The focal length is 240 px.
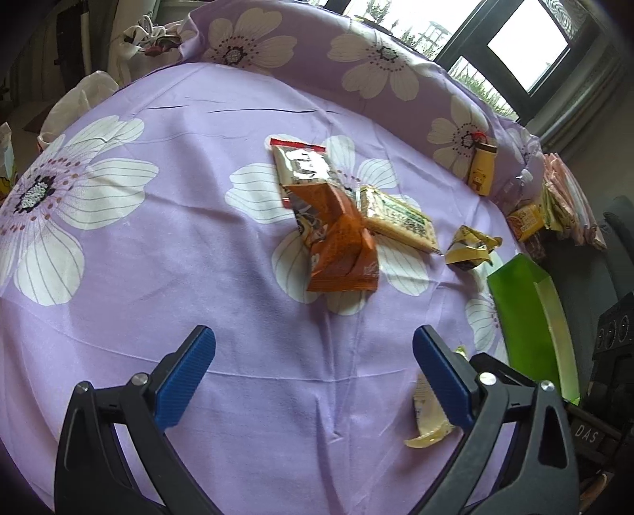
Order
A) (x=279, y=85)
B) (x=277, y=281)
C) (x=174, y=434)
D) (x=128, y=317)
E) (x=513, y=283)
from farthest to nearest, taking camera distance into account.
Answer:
(x=279, y=85) → (x=513, y=283) → (x=277, y=281) → (x=128, y=317) → (x=174, y=434)

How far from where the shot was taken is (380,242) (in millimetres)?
245

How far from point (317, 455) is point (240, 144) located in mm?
283

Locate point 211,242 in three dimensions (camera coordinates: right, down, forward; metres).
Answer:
(-0.076, -0.012, 0.163)

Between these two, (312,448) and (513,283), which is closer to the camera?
(312,448)

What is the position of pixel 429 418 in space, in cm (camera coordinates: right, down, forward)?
(8.5, 12.1, 14.2)

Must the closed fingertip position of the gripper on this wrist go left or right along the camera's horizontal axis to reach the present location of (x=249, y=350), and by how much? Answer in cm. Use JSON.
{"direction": "left", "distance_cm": 4.1}

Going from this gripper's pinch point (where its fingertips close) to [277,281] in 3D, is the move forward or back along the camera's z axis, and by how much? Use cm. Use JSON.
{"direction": "forward", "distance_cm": 4.0}

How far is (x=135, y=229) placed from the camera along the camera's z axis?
13.9 centimetres

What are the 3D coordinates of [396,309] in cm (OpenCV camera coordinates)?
(7.0, 4.4, 20.6)

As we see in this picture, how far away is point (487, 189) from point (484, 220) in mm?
181

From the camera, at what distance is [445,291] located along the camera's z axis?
250 millimetres

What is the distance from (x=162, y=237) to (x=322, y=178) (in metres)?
0.158

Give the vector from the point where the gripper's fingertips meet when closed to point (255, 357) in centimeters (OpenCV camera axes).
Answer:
(-3.7, 2.5, 0.6)

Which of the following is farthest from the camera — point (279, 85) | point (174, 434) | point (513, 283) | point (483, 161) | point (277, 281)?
point (483, 161)

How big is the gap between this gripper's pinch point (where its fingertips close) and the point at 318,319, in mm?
38

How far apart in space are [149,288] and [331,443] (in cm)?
15.1

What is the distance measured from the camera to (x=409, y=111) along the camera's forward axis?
0.459 metres

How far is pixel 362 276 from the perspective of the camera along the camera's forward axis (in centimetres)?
18.5

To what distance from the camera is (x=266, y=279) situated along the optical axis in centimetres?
16.8

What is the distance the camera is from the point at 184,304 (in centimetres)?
13.4

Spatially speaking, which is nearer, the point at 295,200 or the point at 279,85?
the point at 295,200

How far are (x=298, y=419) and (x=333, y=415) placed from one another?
0.023 meters

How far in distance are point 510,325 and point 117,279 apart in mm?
431

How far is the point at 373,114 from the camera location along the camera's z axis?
0.455 m

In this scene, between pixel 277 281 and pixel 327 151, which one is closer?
pixel 277 281

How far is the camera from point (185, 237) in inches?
6.13
